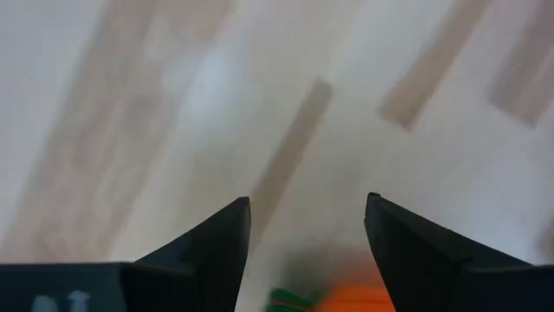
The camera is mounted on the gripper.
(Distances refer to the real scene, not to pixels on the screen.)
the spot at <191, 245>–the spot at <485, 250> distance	7 centimeters
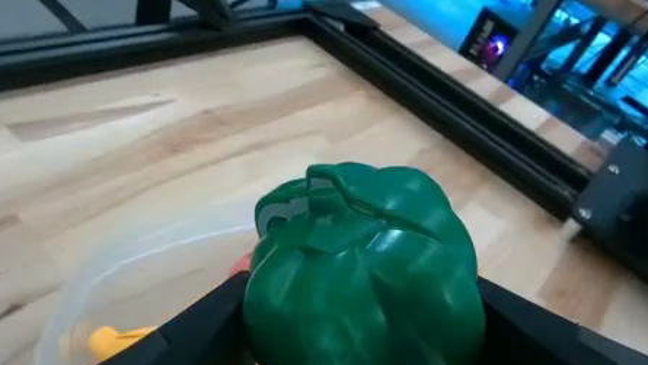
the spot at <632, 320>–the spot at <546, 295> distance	7 centimeters
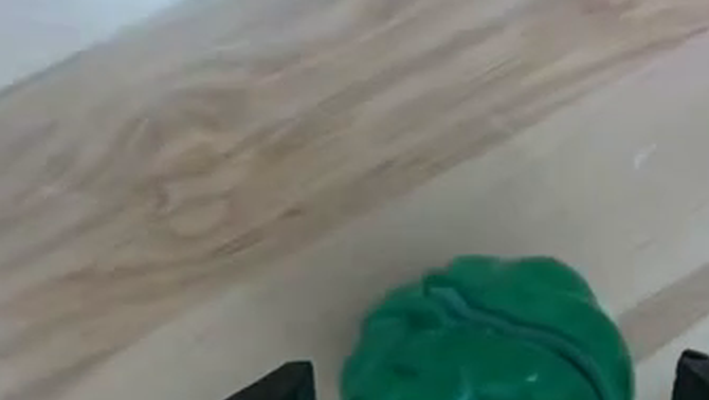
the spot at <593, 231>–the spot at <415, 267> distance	4 centimeters
